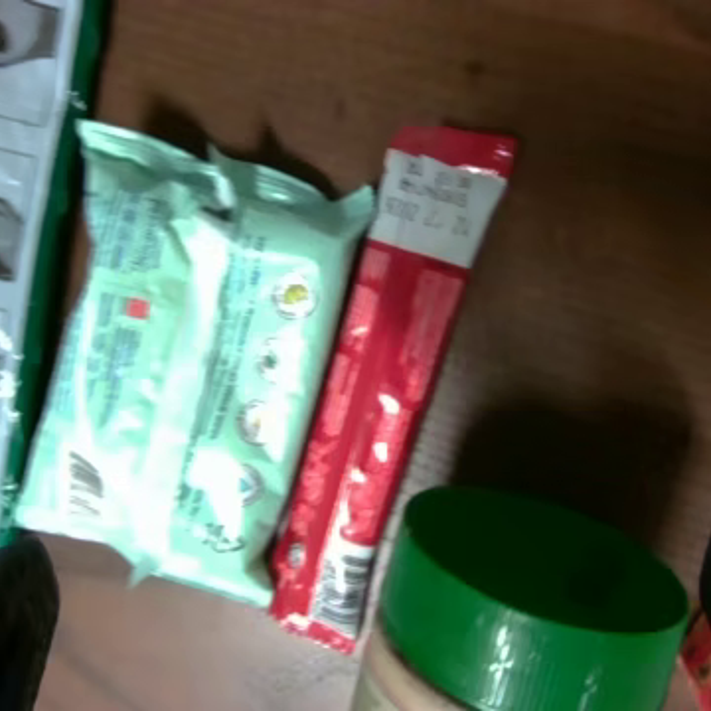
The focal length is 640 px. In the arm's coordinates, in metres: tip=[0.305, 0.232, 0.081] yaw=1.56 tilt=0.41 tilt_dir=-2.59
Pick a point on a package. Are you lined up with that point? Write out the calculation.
Package: at (447, 164)
Going straight down, the gripper lands at: (439, 446)
Offset right in the picture ≈ 0.002 m
Offset up in the picture ≈ 0.078 m
Picture right, in the arm's axes = (cos(yaw), sin(yaw)) = (cos(1.56), sin(1.56)) = (0.011, 1.000)
Picture up, in the arm's axes = (-sin(yaw), cos(yaw)) = (-1.000, 0.011)
Move = offset right × picture right + offset up × picture up = 0.002 × (0.011, 1.000) + 0.078 × (-1.000, 0.011) = (-0.078, 0.003) m
Goal = tip + move = (0.305, 0.232) + (-0.078, 0.003) = (0.227, 0.235) m
Distance to move = √((-0.078)² + 0.003²) = 0.078 m
Lined up (within 0.02 m)? 0.078 ≥ 0.02, so no
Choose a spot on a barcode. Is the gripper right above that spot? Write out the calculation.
Barcode: at (346, 569)
Going straight down, the gripper lands at: (439, 446)
Offset right in the picture ≈ -0.026 m
Offset up in the picture ≈ -0.035 m
Picture right, in the arm's axes = (cos(yaw), sin(yaw)) = (cos(1.56), sin(1.56)) = (0.011, 1.000)
Picture up, in the arm's axes = (-sin(yaw), cos(yaw)) = (-1.000, 0.011)
Move = offset right × picture right + offset up × picture up = -0.026 × (0.011, 1.000) + (-0.035) × (-1.000, 0.011) = (0.035, -0.026) m
Goal = tip + move = (0.305, 0.232) + (0.035, -0.026) = (0.340, 0.206) m
Distance to move = √(0.035² + (-0.026)²) = 0.044 m
Lined up (within 0.02 m)? 0.044 ≥ 0.02, so no
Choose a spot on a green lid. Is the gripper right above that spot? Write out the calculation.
Green lid: at (536, 609)
Going straight down, the gripper lands at: (439, 446)
Offset right in the picture ≈ 0.026 m
Offset up in the picture ≈ -0.015 m
Picture right, in the arm's axes = (cos(yaw), sin(yaw)) = (cos(1.56), sin(1.56)) = (0.011, 1.000)
Picture up, in the arm's axes = (-sin(yaw), cos(yaw)) = (-1.000, 0.011)
Move = offset right × picture right + offset up × picture up = 0.026 × (0.011, 1.000) + (-0.015) × (-1.000, 0.011) = (0.015, 0.026) m
Goal = tip + move = (0.305, 0.232) + (0.015, 0.026) = (0.320, 0.258) m
Distance to move = √(0.015² + 0.026²) = 0.030 m
Lined up (within 0.02 m)? 0.030 ≥ 0.02, so no
